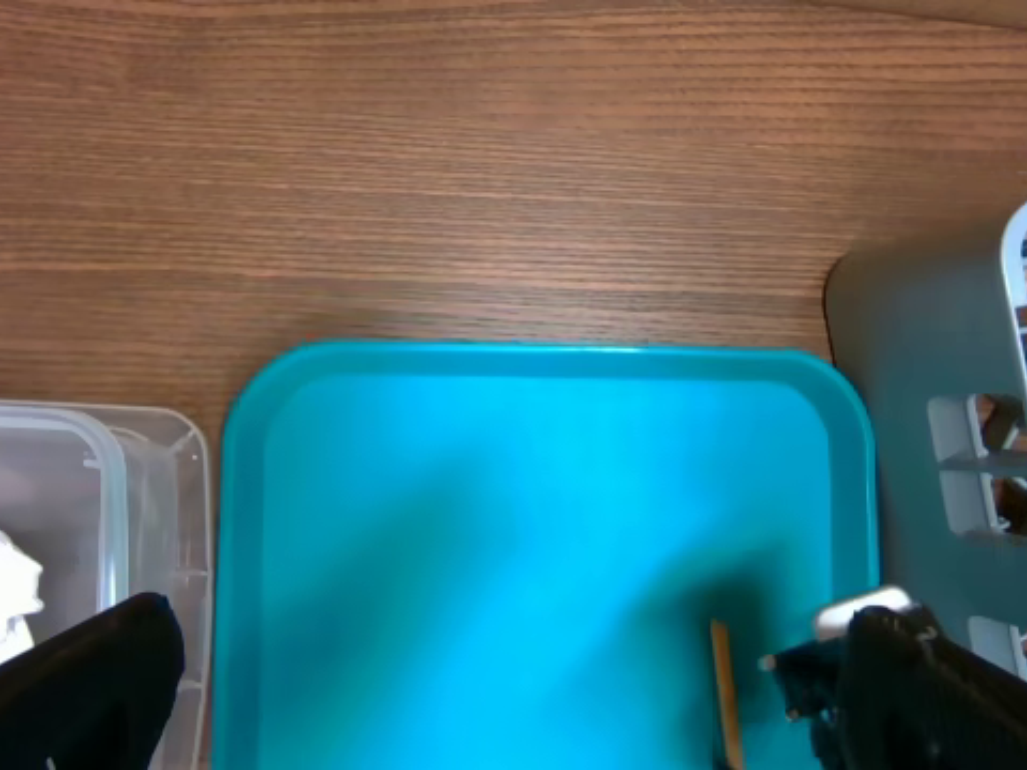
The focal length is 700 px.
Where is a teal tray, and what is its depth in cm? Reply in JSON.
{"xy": [508, 505], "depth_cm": 32.1}
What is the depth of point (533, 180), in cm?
33.7
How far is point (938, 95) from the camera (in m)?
0.377
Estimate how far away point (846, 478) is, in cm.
34.1
